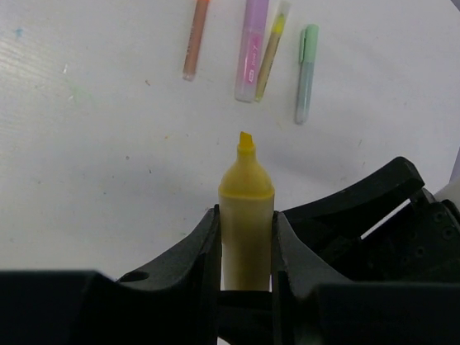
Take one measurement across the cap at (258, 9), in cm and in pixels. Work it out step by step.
Physical size ≈ 2.3 cm
Edge pixels: (246, 8), (267, 10)
Size in the image = √((267 − 246)² + (10 − 8)²) = 21 px
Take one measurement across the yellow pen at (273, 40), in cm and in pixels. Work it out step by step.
Physical size ≈ 12.4 cm
Edge pixels: (256, 101), (285, 2)
Size in the image = √((285 − 256)² + (101 − 2)²) = 103 px
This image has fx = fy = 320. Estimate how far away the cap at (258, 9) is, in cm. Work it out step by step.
Depth = focal length × physical size / size in the image = 320 × 2.3 / 21 = 35.0 cm
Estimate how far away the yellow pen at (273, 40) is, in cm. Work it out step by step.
Depth = focal length × physical size / size in the image = 320 × 12.4 / 103 = 38.5 cm
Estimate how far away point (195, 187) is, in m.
0.361
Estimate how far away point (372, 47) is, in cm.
47.0
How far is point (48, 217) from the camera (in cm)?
29.0
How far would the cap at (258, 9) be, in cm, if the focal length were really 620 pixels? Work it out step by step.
Depth = focal length × physical size / size in the image = 620 × 2.3 / 21 = 67.9 cm
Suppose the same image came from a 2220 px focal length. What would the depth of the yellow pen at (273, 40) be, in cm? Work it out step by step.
Depth = focal length × physical size / size in the image = 2220 × 12.4 / 103 = 267.3 cm
